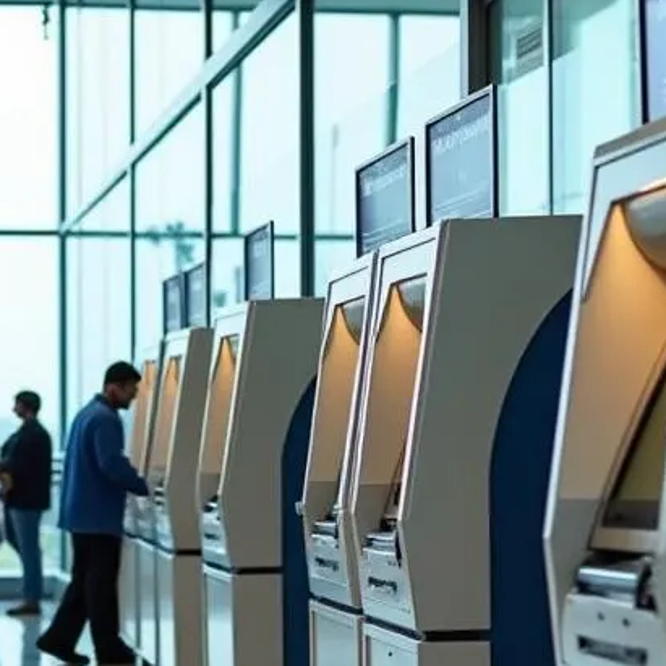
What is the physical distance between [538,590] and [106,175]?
10.3 m

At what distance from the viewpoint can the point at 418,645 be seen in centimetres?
524

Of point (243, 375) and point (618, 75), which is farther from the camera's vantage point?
point (243, 375)

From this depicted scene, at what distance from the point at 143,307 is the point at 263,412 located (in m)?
5.86

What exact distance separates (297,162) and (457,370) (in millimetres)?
4008

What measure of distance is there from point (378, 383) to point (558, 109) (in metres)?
0.87

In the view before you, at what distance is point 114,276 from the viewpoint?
15.1 metres

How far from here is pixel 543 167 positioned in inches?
244

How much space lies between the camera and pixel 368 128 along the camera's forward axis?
8173mm

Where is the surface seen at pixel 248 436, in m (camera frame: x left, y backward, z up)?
(0.28, -7.85, -0.34)

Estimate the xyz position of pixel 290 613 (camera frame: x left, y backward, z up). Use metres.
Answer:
(0.14, -7.82, -0.92)

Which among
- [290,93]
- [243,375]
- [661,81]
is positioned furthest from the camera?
[290,93]

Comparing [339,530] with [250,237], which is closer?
[339,530]

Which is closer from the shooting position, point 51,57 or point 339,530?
point 339,530

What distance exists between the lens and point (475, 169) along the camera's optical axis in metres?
6.61

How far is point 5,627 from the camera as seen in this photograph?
14227mm

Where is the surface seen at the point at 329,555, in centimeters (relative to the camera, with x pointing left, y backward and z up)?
(1, -623, -58)

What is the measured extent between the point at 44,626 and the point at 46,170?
4.97 metres

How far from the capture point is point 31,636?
13.6m

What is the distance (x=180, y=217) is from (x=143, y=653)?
2.66 m

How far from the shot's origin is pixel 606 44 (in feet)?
19.0

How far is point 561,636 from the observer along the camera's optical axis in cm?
391

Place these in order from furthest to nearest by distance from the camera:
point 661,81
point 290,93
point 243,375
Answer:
point 290,93 → point 243,375 → point 661,81
